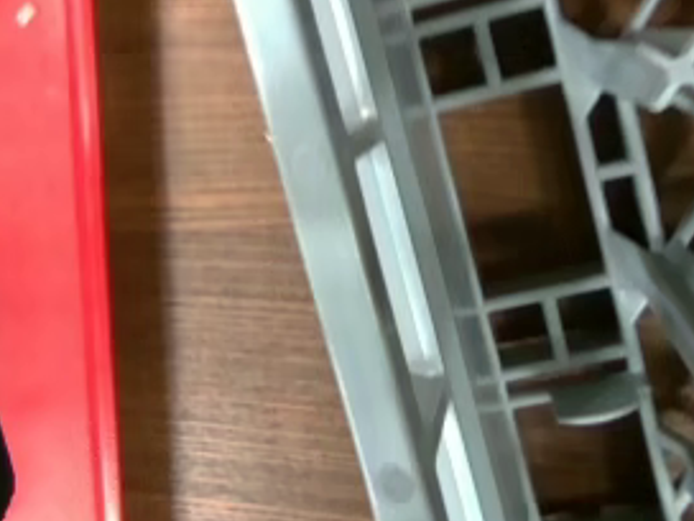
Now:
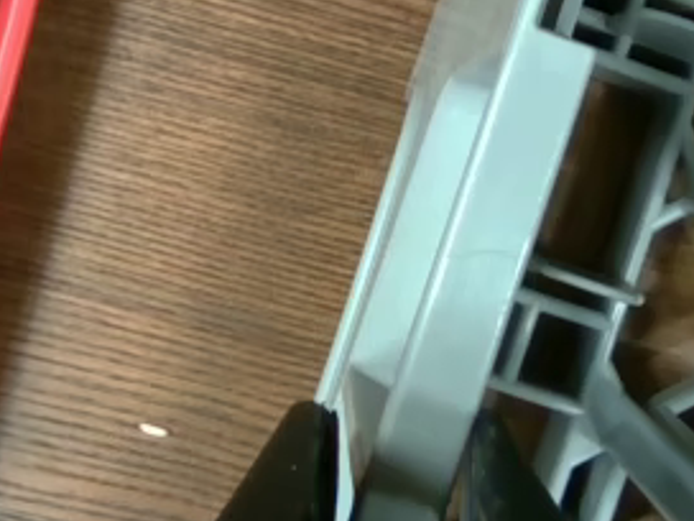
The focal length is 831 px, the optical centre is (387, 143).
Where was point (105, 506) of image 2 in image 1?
[258, 208]
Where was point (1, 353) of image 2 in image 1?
[146, 109]
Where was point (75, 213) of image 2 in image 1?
out of view
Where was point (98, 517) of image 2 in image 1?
[254, 217]
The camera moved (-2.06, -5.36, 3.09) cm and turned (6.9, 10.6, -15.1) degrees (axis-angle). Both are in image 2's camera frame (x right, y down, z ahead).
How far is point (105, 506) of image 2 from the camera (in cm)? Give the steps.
Match in image 1: (258, 208)
Lens distortion: small
Corrected for the turn = (258, 208) rotated by (-6.9, -10.6, 15.1) degrees = (65, 255)
Disparity in y = 255 − 506 = -251 px
Pixels from centre = 255 − 143 = 112 px
Depth = (focal length × move down − pixels from centre × move ahead) ÷ disparity = (831 × (-5.36) − 112 × 3.09) ÷ (-251) = (-4454.16 − 346.08) ÷ (-251) = -4800.24 ÷ (-251) = 19.1 cm
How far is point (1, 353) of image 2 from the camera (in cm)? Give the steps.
Match in image 1: (146, 109)
Lens distortion: small
Corrected for the turn = (146, 109) rotated by (-6.9, -10.6, 15.1) degrees = (-24, 122)
Disparity in y = 122 − 353 = -231 px
Pixels from centre = 122 − 143 = -21 px
Depth = (focal length × move down − pixels from centre × move ahead) ÷ disparity = (831 × (-5.36) − (-21) × 3.09) ÷ (-231) = (-4454.16 − (-64.89)) ÷ (-231) = -4389.27 ÷ (-231) = 19.0 cm
